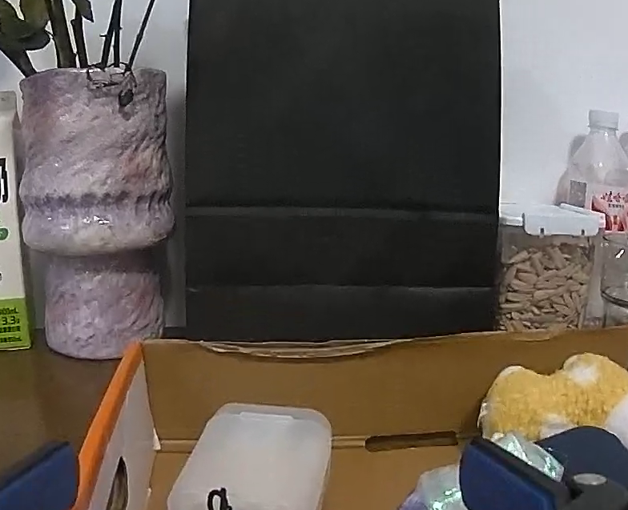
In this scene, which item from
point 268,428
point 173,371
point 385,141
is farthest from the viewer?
point 385,141

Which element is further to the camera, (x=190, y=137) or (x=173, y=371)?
(x=190, y=137)

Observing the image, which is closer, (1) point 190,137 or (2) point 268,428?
(2) point 268,428

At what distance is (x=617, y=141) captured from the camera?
567 millimetres

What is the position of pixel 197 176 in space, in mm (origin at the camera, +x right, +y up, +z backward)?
(-91, 62, -463)

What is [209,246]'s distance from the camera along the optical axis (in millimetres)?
472

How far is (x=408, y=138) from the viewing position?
0.471 m

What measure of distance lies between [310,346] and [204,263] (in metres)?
0.165

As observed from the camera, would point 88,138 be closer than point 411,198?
Yes

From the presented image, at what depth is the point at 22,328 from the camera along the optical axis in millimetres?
494

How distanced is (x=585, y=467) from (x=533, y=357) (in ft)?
0.363

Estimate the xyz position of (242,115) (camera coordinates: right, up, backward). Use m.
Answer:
(-0.055, 0.110, -0.460)

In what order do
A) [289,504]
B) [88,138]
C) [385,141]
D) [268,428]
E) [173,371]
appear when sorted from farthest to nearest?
1. [385,141]
2. [88,138]
3. [173,371]
4. [268,428]
5. [289,504]

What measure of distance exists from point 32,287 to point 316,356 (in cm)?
32.0

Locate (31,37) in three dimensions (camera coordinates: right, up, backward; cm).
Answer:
(-22.2, 17.9, -41.9)

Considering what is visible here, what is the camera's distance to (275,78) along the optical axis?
458 mm

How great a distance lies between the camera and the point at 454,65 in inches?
18.07

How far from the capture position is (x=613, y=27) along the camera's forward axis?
580 mm

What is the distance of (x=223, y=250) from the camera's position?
47.4 cm

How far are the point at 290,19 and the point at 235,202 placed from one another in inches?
6.09

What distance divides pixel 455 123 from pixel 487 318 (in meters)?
0.166

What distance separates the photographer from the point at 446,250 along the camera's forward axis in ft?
1.601

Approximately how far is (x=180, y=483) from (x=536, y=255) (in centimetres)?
37.7
